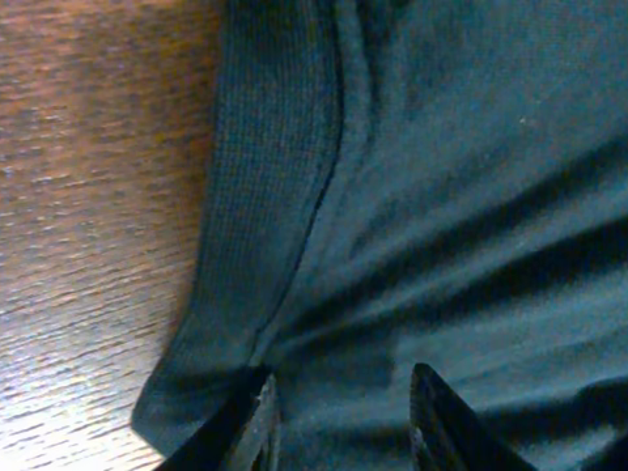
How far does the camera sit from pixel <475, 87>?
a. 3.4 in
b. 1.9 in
a
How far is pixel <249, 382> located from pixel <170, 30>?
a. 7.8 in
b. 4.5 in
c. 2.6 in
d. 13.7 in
c
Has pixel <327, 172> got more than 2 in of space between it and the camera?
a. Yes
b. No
a
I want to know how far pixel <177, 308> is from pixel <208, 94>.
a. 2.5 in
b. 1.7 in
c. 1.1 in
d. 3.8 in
b
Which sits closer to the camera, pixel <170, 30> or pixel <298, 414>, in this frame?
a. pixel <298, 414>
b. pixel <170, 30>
b
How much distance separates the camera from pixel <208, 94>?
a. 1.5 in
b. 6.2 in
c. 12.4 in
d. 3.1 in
d
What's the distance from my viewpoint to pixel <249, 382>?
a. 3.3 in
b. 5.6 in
a
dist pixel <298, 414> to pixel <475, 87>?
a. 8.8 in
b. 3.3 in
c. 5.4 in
b
